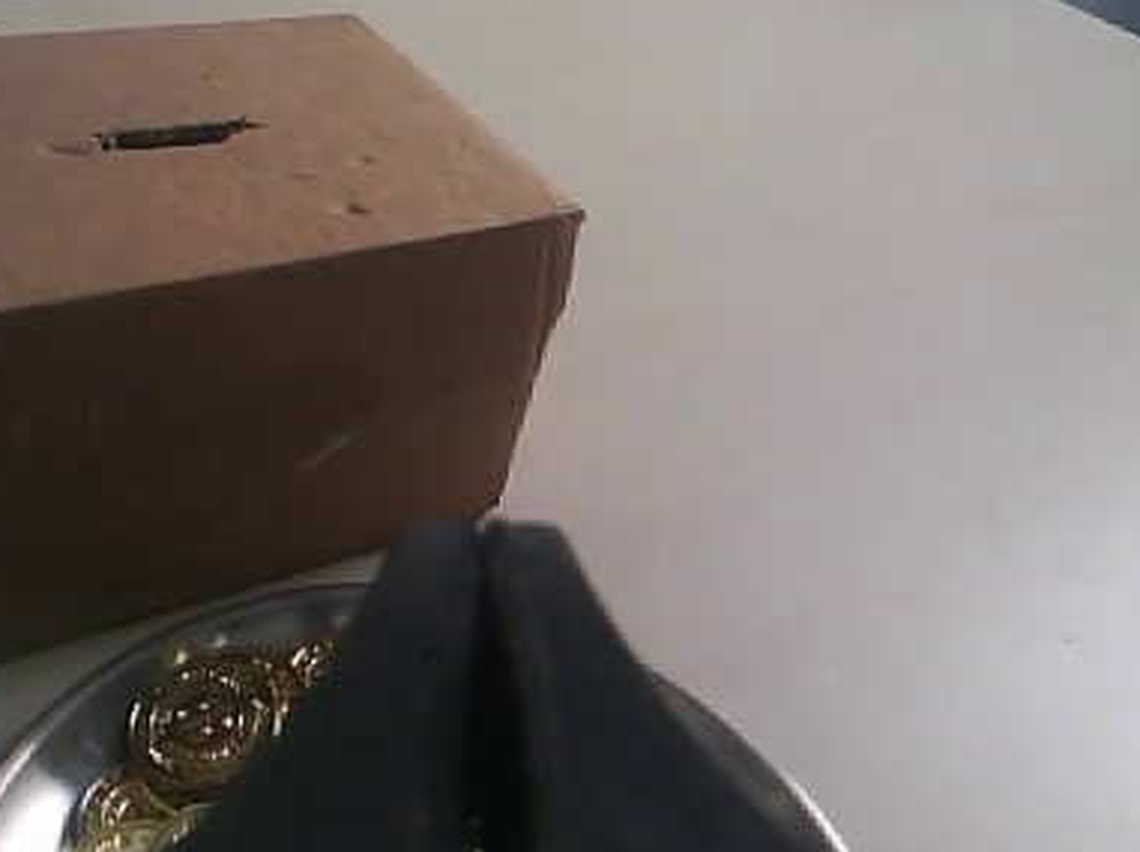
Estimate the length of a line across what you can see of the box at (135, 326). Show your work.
True size: about 16.4 cm
Opposite edges: (117, 33), (154, 612)
Size in pixels = sqrt((154 - 117)^2 + (612 - 33)^2) = 580 px
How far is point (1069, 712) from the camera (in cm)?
41.0
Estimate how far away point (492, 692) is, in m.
0.096
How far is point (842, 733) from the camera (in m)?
0.388
